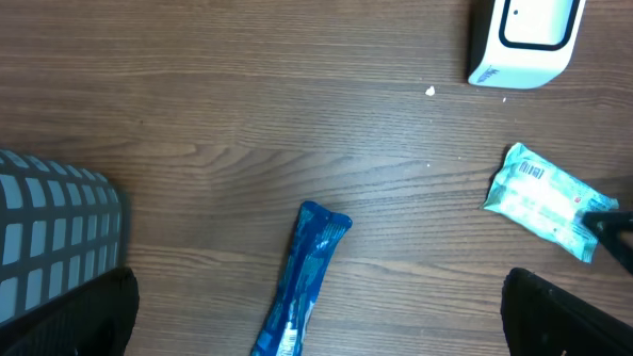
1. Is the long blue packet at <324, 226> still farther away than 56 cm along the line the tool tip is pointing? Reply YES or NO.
NO
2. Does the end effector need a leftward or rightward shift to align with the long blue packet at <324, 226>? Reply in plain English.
The long blue packet at <324, 226> is positioned to the gripper's right.
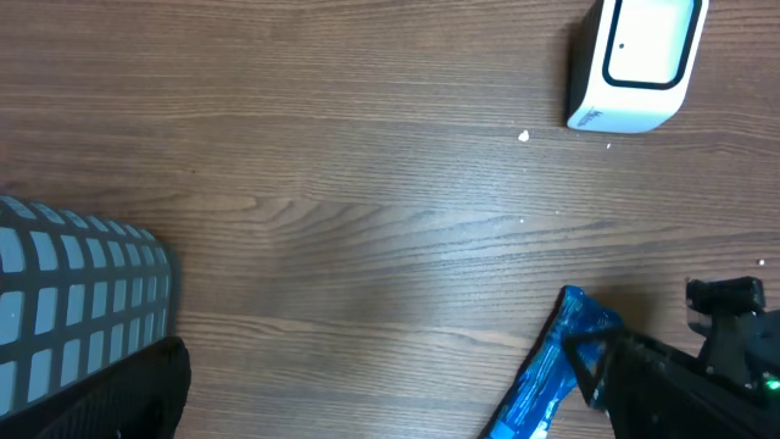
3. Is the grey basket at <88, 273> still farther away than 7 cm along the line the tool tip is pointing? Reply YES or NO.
YES
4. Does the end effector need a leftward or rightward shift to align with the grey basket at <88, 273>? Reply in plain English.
The grey basket at <88, 273> is positioned to the gripper's left.
